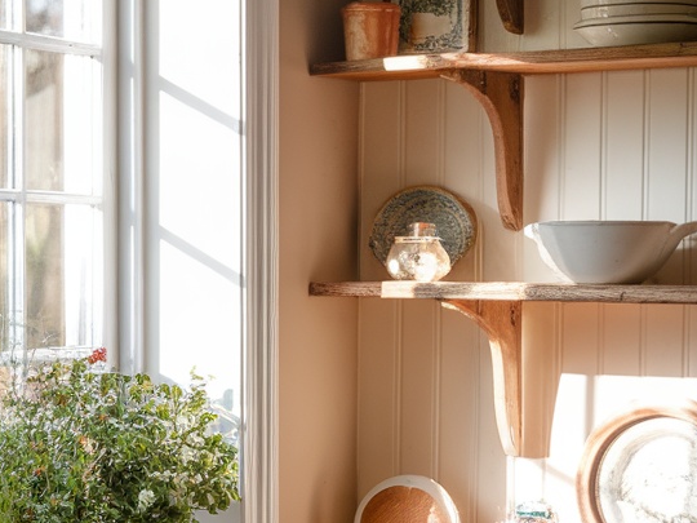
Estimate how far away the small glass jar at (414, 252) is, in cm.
319.7
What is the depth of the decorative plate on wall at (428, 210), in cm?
335.2
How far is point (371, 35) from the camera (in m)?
3.20
